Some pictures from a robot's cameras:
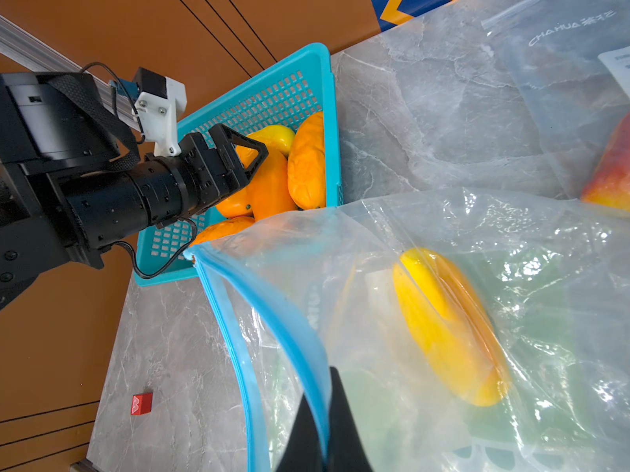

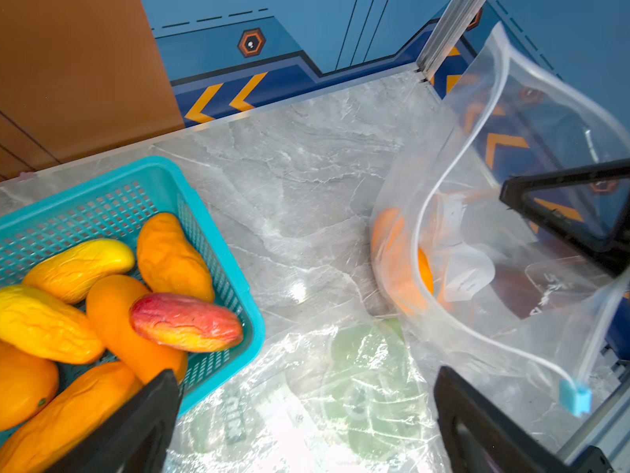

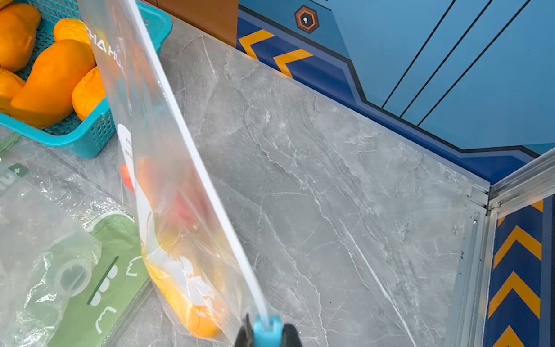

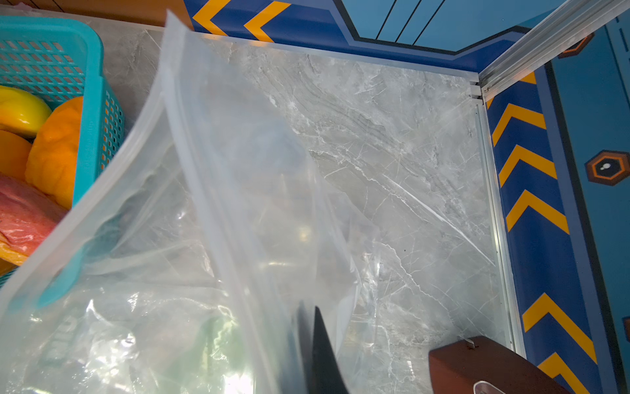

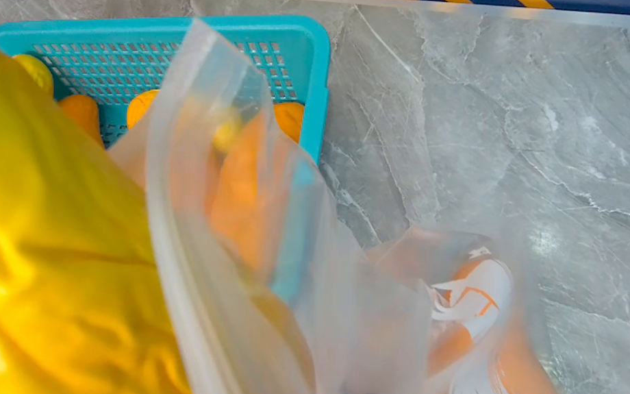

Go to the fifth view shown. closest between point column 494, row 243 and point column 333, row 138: point column 494, row 243
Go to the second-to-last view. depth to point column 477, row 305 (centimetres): 35
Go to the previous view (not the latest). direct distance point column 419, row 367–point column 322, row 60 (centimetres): 48
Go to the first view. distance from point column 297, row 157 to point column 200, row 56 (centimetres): 35
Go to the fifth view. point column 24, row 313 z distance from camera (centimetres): 7
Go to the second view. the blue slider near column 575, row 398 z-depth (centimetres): 15
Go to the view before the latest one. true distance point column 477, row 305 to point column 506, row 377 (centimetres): 10
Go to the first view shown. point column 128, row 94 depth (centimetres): 27
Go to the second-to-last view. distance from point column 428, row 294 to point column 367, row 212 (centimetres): 15
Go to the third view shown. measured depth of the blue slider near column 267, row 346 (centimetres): 8
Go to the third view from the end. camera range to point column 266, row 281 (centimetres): 43
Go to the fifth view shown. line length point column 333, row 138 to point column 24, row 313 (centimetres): 38
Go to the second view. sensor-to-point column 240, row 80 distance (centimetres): 46
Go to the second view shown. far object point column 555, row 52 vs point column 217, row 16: point column 555, row 52
